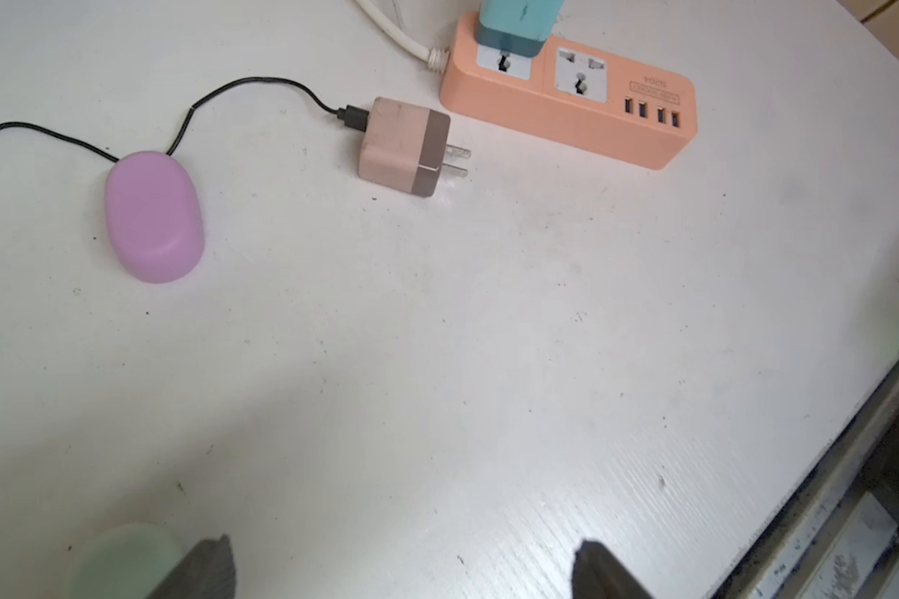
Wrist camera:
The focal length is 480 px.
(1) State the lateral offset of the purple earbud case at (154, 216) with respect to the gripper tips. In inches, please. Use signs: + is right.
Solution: -4.5
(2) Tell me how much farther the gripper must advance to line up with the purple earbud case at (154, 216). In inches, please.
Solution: 6.0
